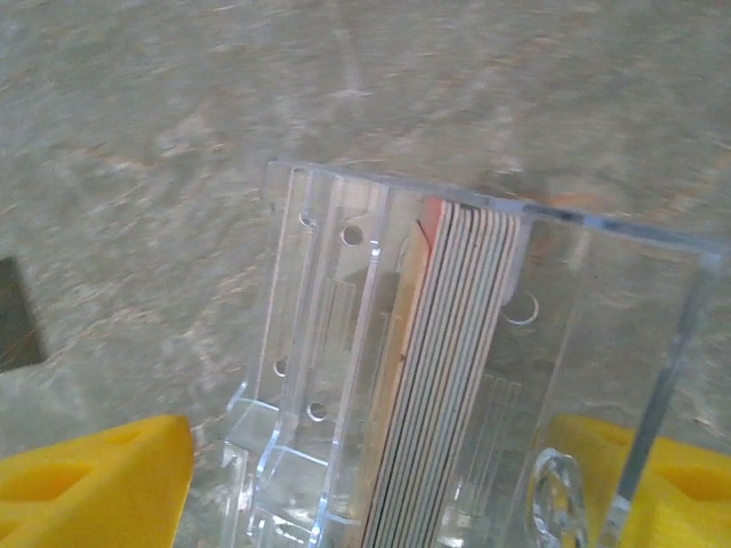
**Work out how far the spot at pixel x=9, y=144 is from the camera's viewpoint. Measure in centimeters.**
About 20.5 centimeters.

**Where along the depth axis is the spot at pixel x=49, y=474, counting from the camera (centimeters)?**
About 7.0 centimeters.

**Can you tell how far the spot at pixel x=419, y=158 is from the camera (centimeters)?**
About 15.6 centimeters.

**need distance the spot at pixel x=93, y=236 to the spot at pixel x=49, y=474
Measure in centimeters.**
About 15.6 centimeters.

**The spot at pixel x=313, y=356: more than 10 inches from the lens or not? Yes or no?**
No.

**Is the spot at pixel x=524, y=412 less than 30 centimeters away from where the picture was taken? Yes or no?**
Yes.

